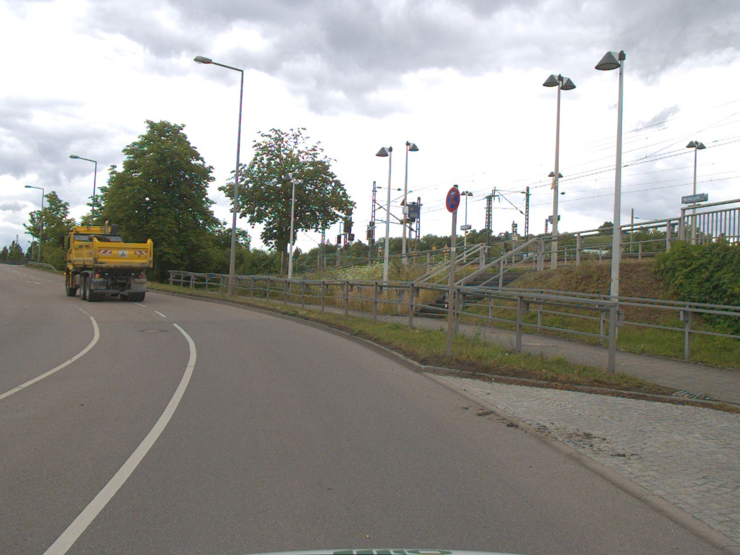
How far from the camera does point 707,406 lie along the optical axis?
931 centimetres

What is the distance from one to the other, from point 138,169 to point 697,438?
170 feet

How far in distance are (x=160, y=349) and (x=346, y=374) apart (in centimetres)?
501

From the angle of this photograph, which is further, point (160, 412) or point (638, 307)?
point (638, 307)

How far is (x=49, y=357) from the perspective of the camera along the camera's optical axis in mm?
13744

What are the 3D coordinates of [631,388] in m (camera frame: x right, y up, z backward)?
(3.50, -1.42, -10.10)

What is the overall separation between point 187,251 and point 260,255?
5.44 metres

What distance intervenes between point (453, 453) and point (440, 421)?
1.51 meters

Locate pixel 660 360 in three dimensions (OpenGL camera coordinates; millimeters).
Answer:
(5233, -1418, -13576)

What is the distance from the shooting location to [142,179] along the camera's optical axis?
168ft

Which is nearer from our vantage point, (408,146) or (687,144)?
(408,146)

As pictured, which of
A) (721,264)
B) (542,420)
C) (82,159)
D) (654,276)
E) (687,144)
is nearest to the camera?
(542,420)

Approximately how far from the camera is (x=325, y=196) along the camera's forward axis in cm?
4224

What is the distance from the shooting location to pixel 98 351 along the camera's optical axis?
1481cm

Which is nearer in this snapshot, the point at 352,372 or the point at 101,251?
the point at 352,372

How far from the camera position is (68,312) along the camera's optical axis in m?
26.0

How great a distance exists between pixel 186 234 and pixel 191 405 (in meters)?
45.8

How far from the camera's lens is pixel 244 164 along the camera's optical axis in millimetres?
41518

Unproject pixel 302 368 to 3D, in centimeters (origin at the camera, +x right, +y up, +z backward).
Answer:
(-113, -144, -1243)

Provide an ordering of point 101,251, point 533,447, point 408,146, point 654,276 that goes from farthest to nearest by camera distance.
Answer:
point 408,146 > point 101,251 > point 654,276 > point 533,447

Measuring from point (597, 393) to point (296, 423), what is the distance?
4.41 meters

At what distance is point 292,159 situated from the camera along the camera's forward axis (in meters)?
41.0

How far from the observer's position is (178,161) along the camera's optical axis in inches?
2058
